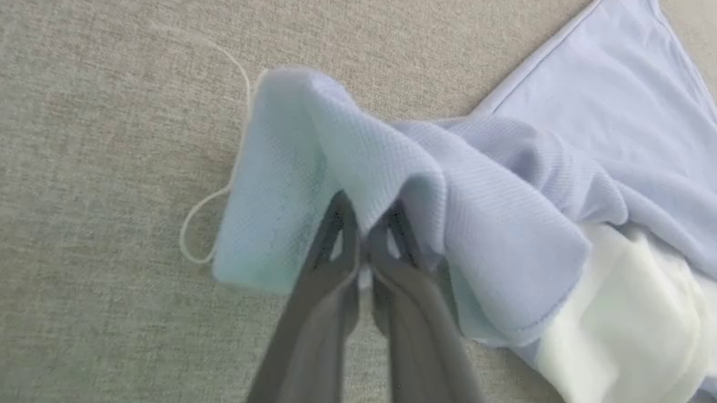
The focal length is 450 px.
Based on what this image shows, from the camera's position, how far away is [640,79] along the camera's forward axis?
0.30 m

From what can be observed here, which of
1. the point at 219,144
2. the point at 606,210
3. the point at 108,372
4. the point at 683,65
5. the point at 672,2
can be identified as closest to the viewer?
the point at 108,372

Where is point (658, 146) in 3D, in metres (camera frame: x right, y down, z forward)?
(0.195, -0.036, 0.291)

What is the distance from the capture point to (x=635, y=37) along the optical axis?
0.31 meters

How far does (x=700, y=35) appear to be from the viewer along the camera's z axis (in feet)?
1.39

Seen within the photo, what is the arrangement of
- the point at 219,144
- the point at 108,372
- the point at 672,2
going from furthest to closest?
1. the point at 672,2
2. the point at 219,144
3. the point at 108,372

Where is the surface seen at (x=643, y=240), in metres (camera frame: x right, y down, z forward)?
(0.132, 0.018, 0.210)

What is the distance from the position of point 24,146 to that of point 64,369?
0.207 ft

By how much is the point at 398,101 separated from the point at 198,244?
3.96 inches

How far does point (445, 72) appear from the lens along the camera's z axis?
20.7cm

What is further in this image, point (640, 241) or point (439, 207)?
point (640, 241)

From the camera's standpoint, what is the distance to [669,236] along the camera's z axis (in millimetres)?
220

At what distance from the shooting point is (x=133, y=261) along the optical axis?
0.13 meters

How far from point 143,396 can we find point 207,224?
0.175 ft

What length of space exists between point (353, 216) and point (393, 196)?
0.034ft

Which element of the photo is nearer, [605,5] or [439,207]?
[439,207]

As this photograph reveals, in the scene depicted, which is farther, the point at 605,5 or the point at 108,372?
the point at 605,5

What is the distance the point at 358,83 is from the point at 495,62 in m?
0.09

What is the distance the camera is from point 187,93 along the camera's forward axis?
5.72 inches

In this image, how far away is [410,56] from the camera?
0.20 metres

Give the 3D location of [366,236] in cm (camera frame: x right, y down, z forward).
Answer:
(0.2, 0.7, 9.8)

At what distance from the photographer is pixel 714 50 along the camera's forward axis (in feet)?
1.43

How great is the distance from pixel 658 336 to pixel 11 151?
250 mm
